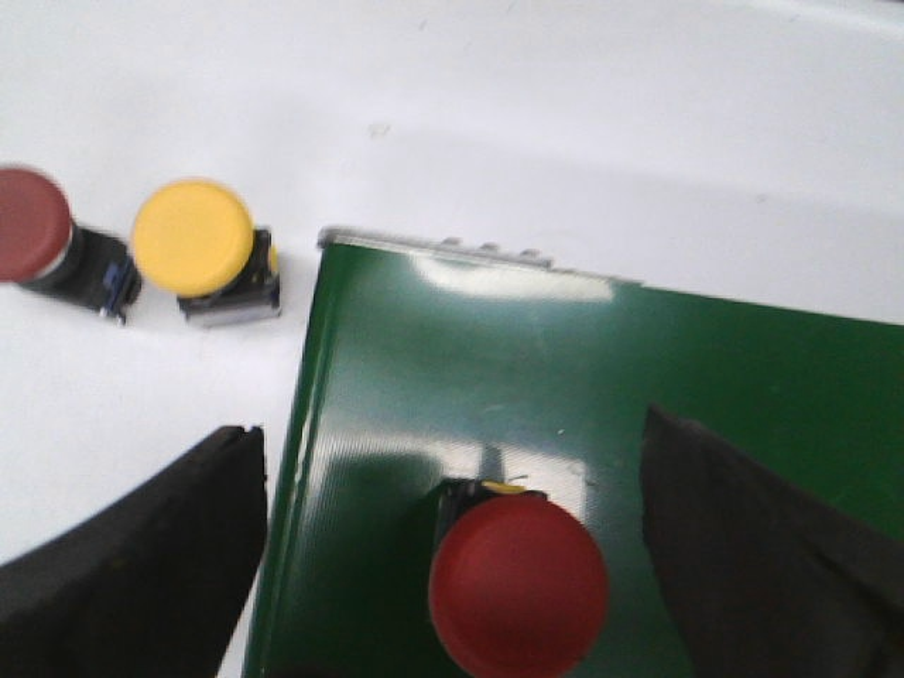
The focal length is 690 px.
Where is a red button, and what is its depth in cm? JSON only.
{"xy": [519, 579], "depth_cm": 14.4}
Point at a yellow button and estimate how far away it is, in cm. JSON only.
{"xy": [192, 236], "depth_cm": 22.5}
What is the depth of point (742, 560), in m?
0.087
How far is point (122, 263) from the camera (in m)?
0.276
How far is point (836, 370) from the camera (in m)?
0.237
